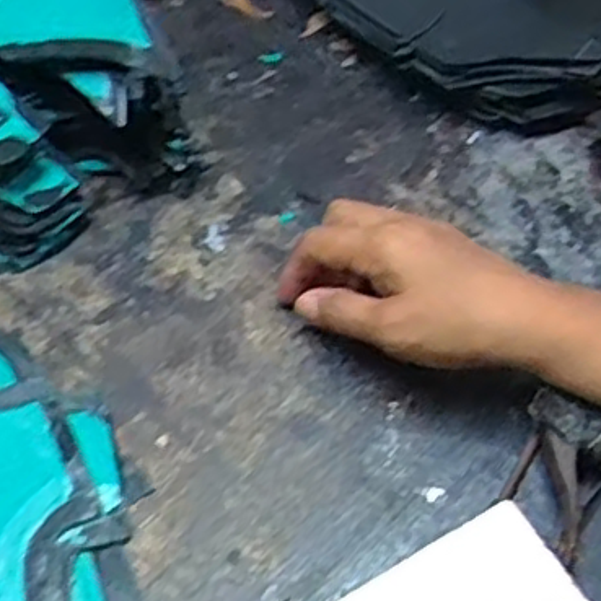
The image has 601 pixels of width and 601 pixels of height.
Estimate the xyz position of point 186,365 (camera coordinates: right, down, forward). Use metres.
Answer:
(-0.055, 0.033, 0.464)

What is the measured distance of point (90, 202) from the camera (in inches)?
20.70

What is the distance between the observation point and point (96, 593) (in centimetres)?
39.7

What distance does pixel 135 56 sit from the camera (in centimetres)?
46.0

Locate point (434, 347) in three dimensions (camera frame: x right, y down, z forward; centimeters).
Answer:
(5.9, 2.1, 39.9)

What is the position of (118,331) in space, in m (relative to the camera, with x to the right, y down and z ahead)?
(-0.091, 0.016, 0.479)

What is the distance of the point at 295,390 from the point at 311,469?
0.043 m

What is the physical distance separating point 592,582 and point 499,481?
0.061 metres

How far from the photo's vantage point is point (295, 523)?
16.29 inches

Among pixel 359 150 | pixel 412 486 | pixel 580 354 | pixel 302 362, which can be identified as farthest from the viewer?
pixel 359 150

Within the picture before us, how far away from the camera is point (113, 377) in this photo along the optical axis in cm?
46.3

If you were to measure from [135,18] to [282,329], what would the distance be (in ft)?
0.552

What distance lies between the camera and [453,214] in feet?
1.690

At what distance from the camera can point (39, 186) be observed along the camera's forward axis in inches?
19.17

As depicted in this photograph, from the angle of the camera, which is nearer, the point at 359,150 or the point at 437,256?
the point at 437,256

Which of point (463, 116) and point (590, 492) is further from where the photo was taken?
point (463, 116)

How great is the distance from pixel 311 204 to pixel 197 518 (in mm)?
191

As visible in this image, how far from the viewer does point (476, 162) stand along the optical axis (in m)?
0.537

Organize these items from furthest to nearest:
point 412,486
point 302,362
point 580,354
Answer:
point 302,362 > point 412,486 > point 580,354

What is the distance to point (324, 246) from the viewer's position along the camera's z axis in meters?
0.435

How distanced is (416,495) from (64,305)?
0.207 m

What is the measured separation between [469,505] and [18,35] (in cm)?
31.6
